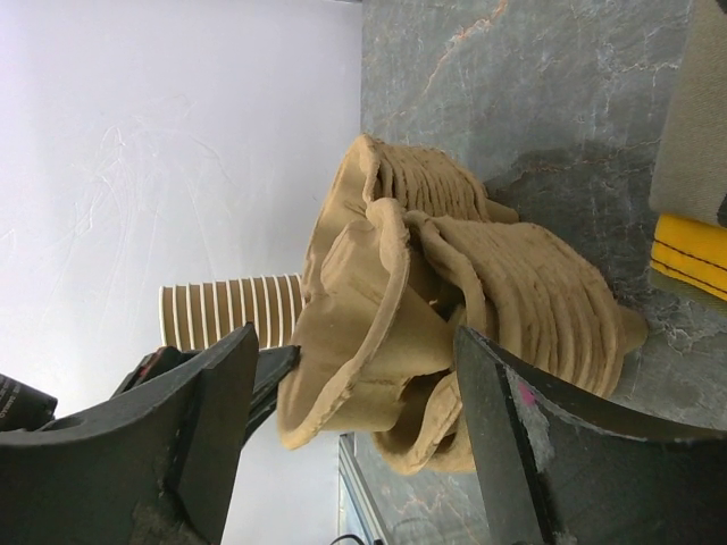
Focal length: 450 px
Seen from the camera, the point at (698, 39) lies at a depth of 135 millimeters.
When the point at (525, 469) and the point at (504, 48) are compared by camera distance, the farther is the point at (504, 48).
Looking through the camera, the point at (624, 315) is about 200 millimeters away.
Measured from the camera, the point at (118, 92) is 559 millimeters away.
